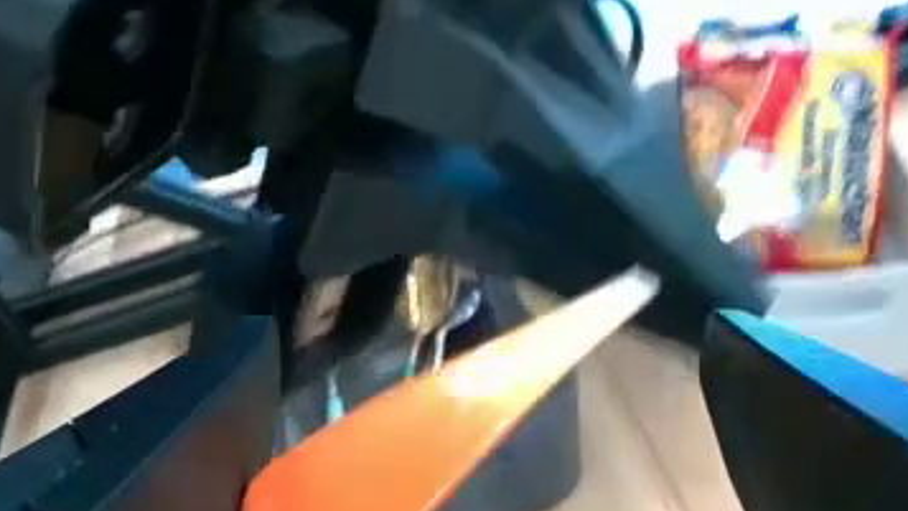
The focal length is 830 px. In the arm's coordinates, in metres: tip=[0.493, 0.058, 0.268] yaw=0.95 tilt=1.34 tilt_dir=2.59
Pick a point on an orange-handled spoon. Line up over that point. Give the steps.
Orange-handled spoon: pixel (382, 458)
Going straight down, the gripper lands at: (510, 359)
Error right in the image ≈ -0.014 m
Error up in the image ≈ -0.018 m
Image right, in the arm's axes = (cos(yaw), sin(yaw)) = (cos(0.95), sin(0.95)) = (0.582, 0.813)
Image up, in the arm's axes = (-sin(yaw), cos(yaw)) = (-0.813, 0.582)
Move = error right · image right + error up · image up = -0.014 · (0.582, 0.813) + (-0.018) · (-0.813, 0.582) = (0.006, -0.022) m
Goal = tip + move = (0.493, 0.058) + (0.006, -0.022) = (0.499, 0.036) m
Distance to move = √(0.006² + (-0.022)²) = 0.023 m
Lined up before the move (within 0.02 m)? 0.023 ≥ 0.02, so no
